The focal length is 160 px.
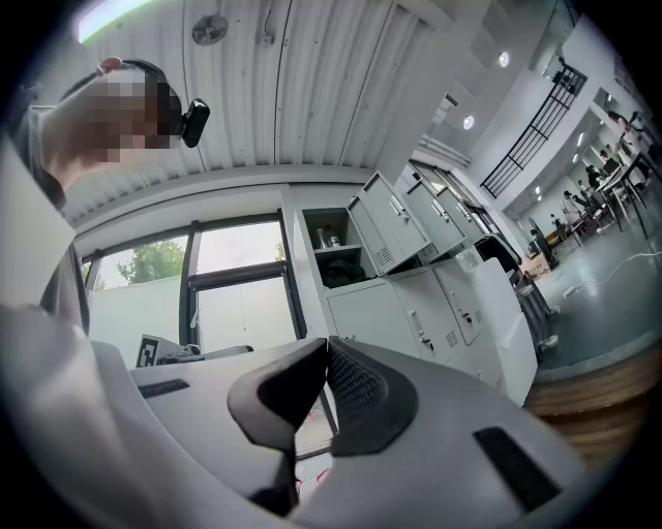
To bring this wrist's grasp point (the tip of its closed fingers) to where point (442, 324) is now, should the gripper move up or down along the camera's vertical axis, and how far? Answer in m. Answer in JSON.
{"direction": "down", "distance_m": 0.237}

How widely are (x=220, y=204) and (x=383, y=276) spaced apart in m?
1.63

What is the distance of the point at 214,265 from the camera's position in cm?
129.9

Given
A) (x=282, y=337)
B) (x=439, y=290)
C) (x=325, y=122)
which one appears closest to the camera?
(x=439, y=290)

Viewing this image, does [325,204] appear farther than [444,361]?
Yes

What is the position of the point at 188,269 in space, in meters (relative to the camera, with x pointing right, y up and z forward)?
(-1.249, -0.066, 1.100)

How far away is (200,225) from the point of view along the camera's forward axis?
140.3 cm

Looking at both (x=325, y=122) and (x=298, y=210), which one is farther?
(x=325, y=122)

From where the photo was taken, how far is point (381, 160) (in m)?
1.74

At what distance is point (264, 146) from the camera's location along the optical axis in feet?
4.14

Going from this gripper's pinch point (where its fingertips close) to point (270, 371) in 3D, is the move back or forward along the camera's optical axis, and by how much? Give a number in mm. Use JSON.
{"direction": "back", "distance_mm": 44}

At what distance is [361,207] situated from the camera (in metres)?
0.76

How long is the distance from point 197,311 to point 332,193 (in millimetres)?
1713

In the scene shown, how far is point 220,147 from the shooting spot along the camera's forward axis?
3.593 ft

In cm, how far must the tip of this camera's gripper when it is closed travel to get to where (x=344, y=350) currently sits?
2.4

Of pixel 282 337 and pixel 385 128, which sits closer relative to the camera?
pixel 282 337

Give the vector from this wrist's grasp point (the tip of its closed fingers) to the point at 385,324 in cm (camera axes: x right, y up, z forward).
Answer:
(21.4, -18.8, 44.6)

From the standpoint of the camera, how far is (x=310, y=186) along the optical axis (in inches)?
63.64

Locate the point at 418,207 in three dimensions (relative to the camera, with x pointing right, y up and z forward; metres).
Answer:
(0.497, 0.310, 0.796)

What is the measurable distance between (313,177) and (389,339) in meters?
1.65

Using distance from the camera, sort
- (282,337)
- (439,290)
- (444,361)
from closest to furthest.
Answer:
(444,361)
(439,290)
(282,337)

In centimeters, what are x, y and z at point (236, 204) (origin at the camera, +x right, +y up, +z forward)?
(-96.8, 59.2, 141.5)

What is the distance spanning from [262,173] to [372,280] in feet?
4.88

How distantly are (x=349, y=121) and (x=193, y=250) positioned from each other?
6.529 ft

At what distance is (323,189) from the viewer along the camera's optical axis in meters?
1.64

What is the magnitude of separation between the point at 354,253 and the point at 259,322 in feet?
2.92

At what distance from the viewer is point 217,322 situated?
1011 millimetres
